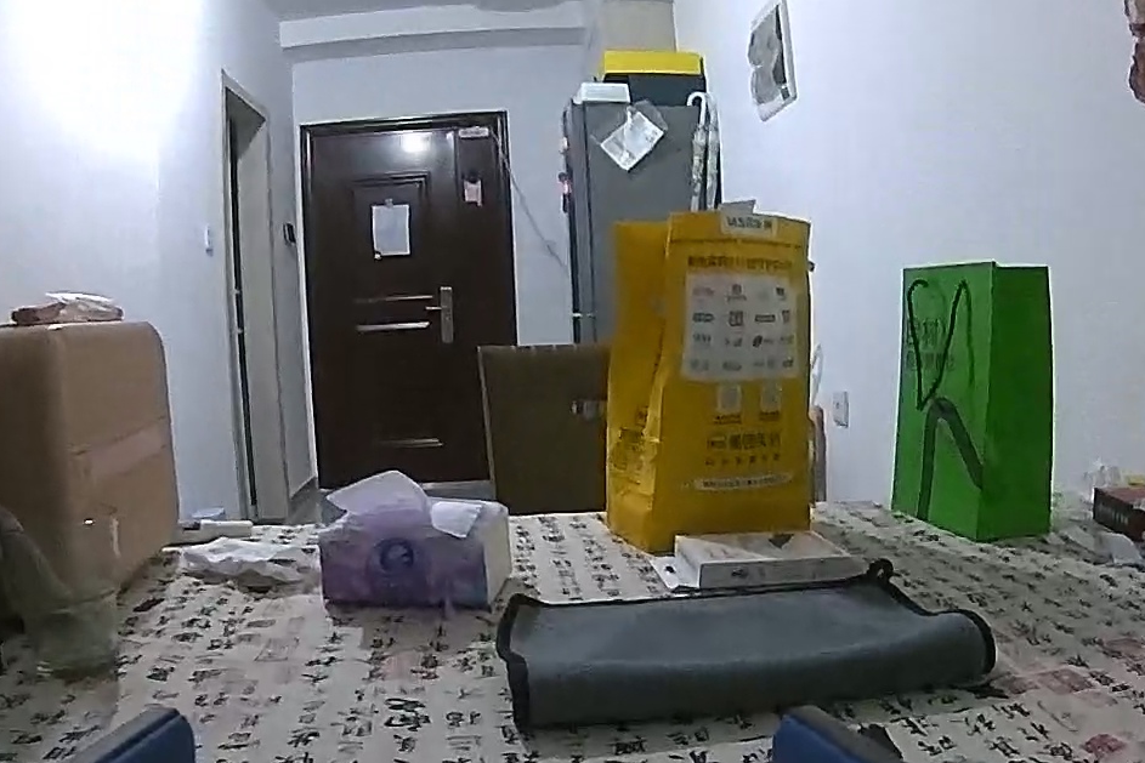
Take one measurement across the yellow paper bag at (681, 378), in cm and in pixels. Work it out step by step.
Real size ≈ 19.1 cm
Opposite edges: (610, 377), (808, 380)
Size in pixels = √((808 - 610)² + (380 - 377)²) = 198 px
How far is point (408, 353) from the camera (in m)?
4.987
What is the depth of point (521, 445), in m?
1.534
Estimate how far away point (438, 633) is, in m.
0.635
